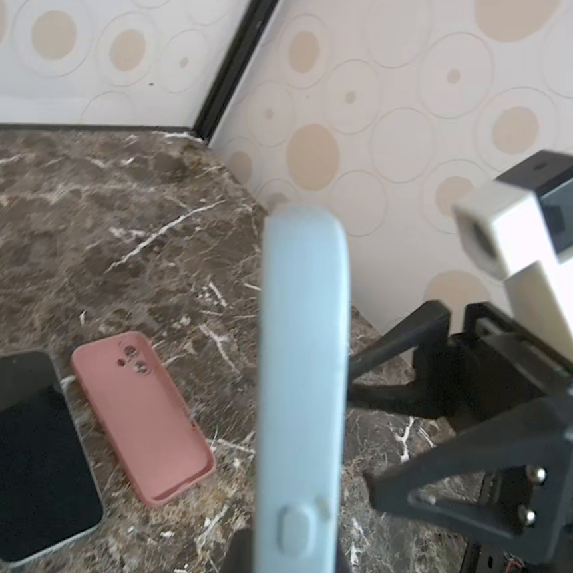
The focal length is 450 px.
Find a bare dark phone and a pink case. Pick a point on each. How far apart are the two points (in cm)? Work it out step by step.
Bare dark phone: at (37, 488), depth ≈ 31.7 cm
Pink case: at (157, 438), depth ≈ 39.4 cm
Offset in the image plane ≈ 6.4 cm
Depth offset = 39.4 - 31.7 = 7.7 cm
Distance = √(offset in the image plane² + depth offset²) = √(6.4² + 7.7²) = 10.0 cm
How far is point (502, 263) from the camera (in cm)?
17.8
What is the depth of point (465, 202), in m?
0.19
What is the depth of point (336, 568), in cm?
7.9
